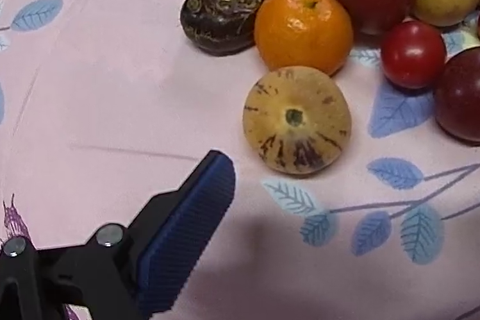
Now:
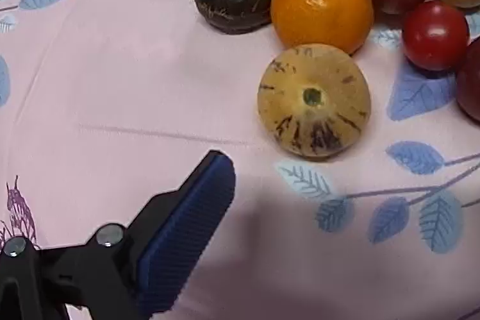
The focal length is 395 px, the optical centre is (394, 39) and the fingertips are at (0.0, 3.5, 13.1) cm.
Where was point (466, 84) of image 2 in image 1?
[443, 101]
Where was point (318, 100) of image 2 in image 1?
[300, 120]
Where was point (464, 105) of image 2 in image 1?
[442, 121]
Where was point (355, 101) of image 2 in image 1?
[336, 121]
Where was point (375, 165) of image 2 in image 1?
[357, 181]
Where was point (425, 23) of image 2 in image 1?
[403, 43]
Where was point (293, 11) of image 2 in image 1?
[275, 34]
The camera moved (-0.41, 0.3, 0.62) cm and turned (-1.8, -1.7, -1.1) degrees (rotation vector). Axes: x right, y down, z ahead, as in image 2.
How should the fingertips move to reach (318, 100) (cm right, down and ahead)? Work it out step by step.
Match in image 1: (300, 120)
Lens distortion: small
Corrected for the turn = (300, 120) rotated by (1.8, 1.7, 1.1) degrees = (311, 105)
Disparity in x = 311 - 318 = -7 px, too small to triangulate
Depth ≈ 13.3 cm
Right of the camera = (x - centre x) × depth / focal length = (318 - 394) × 13.3 / 395 = -2.6 cm
Down from the camera = (y - centre y) × depth / focal length = (100 - 39) × 13.3 / 395 = 2.1 cm
Offset = (right, down, depth) - fingertips = (-2.6, 2.1, 13.3) - (0.0, 3.5, 13.1) = (-2.6, -1.4, 0.2) cm
Between the fingers? maybe
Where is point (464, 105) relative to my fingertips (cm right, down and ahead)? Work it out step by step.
Match in image 1: (442, 121)
Lens distortion: small
Corrected for the turn = (442, 121) rotated by (1.8, 1.7, 1.1) degrees = (452, 109)
Disparity in x = 452 - 464 = -12 px
Pixels from centre = 452 - 394 = 58 px
Depth = (focal length × move right - pixels from centre × move ahead) / disparity = (395 × (-0.41) - 58 × 0.62) / (-12) = (-161.95 - 35.96) / (-12) = -197.91 / (-12) = 16.5 cm
Right of the camera = (x - centre x) × depth / focal length = (464 - 394) × 16.5 / 395 = 2.9 cm
Down from the camera = (y - centre y) × depth / focal length = (105 - 39) × 16.5 / 395 = 2.8 cm
Offset = (right, down, depth) - fingertips = (2.9, 2.8, 16.5) - (0.0, 3.5, 13.1) = (2.9, -0.7, 3.4) cm
Between the fingers? no
